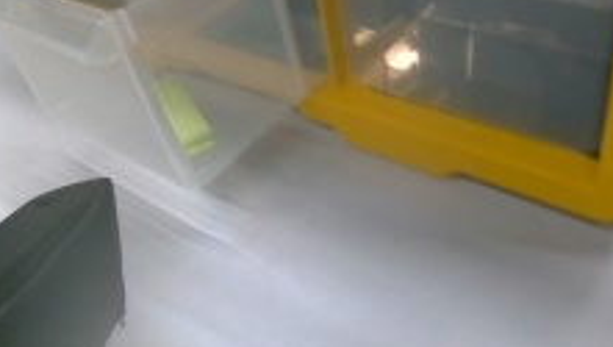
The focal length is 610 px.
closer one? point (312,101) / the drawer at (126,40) drawer at (126,40)
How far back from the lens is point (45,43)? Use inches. 8.0
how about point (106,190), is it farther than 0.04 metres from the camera yes
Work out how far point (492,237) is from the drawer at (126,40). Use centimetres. 14.6
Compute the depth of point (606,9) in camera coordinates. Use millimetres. 173
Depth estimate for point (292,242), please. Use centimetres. 24.1
